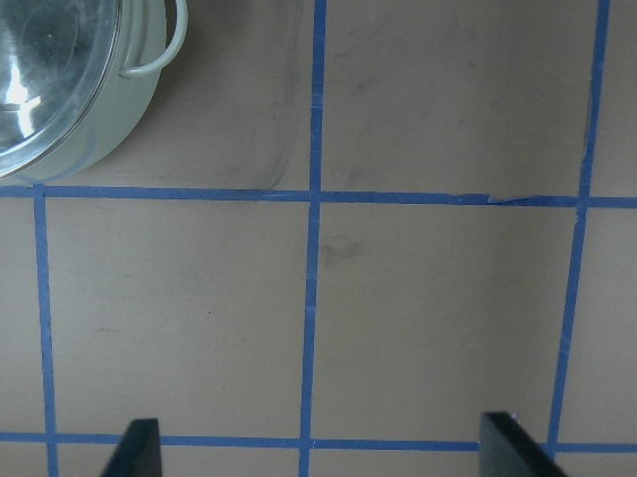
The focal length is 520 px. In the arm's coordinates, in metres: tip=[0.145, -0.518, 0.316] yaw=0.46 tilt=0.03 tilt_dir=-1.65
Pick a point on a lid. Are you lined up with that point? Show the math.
Lid: pixel (10, 59)
Where the gripper would land: (295, 256)
Offset right in the picture: about -0.208 m
Offset up in the picture: about 0.162 m
Picture right, in the arm's axes = (cos(yaw), sin(yaw)) = (cos(0.46), sin(0.46)) = (0.896, 0.444)
Picture up, in the arm's axes = (-sin(yaw), cos(yaw)) = (-0.444, 0.896)
Move = offset right * picture right + offset up * picture up = -0.208 * (0.896, 0.444) + 0.162 * (-0.444, 0.896) = (-0.258, 0.053) m
New position = tip + move = (0.145, -0.518) + (-0.258, 0.053) = (-0.113, -0.465) m
Length of the move = sqrt((-0.258)^2 + 0.053^2) = 0.263 m
Lined up (within 0.02 m)? 0.263 >= 0.02, so no
